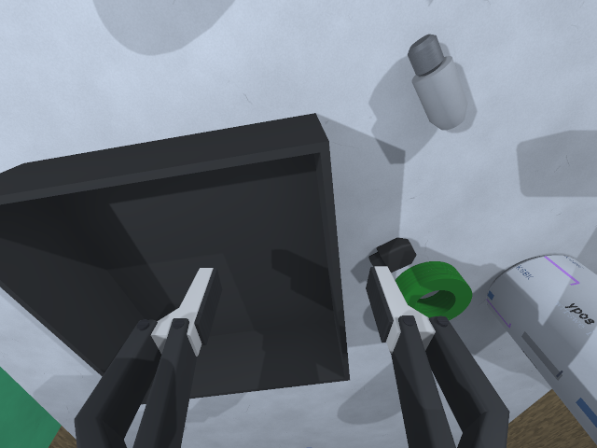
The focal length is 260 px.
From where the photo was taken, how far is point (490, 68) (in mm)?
134

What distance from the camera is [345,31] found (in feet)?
0.405

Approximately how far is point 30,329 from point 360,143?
0.323m

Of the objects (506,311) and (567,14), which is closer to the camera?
(567,14)

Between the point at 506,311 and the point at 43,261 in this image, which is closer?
the point at 43,261

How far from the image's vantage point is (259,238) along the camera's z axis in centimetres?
18.5

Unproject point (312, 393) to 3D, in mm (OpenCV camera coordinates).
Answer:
(18, 210, 323)

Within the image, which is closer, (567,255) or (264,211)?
(264,211)

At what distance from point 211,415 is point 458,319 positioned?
330 millimetres

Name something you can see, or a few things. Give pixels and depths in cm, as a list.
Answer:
- bin (179, 231): 17.9 cm
- plug (437, 83): 12.1 cm
- can (554, 326): 17.2 cm

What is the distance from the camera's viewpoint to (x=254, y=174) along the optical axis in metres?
0.158

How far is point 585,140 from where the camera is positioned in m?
0.157

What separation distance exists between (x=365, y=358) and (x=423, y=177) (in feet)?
0.694

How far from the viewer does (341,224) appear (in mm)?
184

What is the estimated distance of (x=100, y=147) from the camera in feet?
0.488

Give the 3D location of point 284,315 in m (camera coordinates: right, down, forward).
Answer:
(-0.013, 0.081, 0.232)

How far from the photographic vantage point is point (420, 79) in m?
0.125

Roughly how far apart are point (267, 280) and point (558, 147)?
0.693 feet
